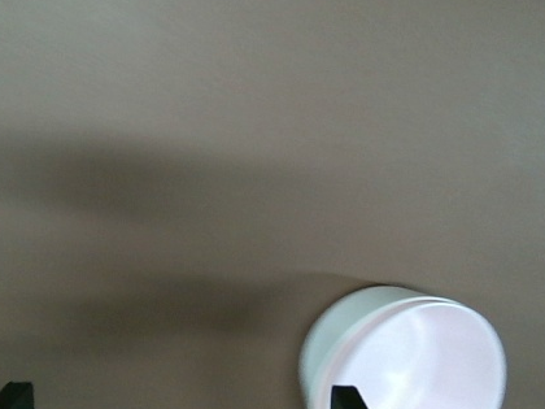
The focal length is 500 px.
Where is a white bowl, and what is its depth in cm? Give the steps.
Pixel: (423, 357)
Edge pixels: (300, 368), (503, 387)
Size in pixels = √((503 − 300)² + (387 − 368)²) = 204 px
Physical size ≈ 12.6 cm
Depth = focal length × physical size / size in pixels = 500 × 12.6 / 204 = 30.9 cm
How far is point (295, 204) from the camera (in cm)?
28.9
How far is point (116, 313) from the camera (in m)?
0.28
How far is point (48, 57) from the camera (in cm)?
24.0
